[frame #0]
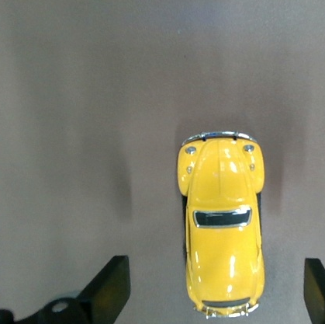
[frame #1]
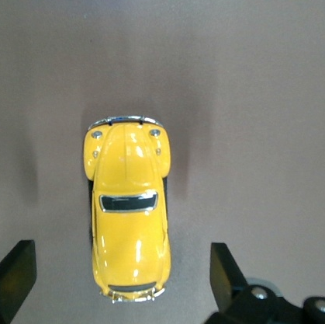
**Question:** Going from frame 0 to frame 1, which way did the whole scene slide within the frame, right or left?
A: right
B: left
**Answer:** B: left

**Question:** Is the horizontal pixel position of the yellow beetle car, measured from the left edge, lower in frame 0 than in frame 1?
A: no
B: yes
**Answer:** A: no

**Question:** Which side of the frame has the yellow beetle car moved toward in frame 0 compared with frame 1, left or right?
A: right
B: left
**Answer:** A: right

